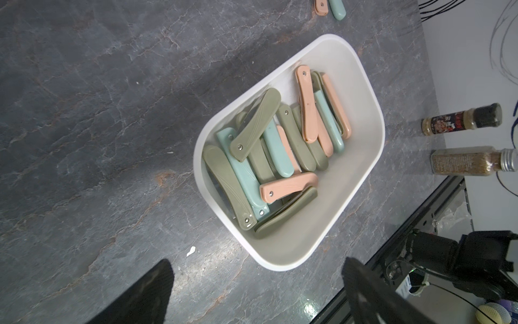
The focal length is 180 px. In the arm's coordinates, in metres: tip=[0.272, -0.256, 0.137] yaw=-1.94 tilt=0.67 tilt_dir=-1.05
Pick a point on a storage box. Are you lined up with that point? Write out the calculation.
Storage box: pixel (364, 92)
Going straight down, the gripper lands at: (206, 214)
Offset right in the image: about 0.198 m
Offset up in the image: about 0.145 m
Image right, in the arm's axes = (cos(yaw), sin(yaw)) = (cos(-1.94), sin(-1.94)) = (-0.361, -0.933)
Image up, in the arm's axes = (-sin(yaw), cos(yaw)) = (0.933, -0.361)
Move = offset right * image right + offset up * image up = 0.198 * (-0.361, -0.933) + 0.145 * (0.933, -0.361) = (0.064, -0.237) m
New position = tip + move = (0.272, -0.256) + (0.064, -0.237) = (0.336, -0.493) m
Distance to move = sqrt(0.064^2 + (-0.237)^2) = 0.245 m
Lined up (within 0.02 m)? 0.245 >= 0.02, so no
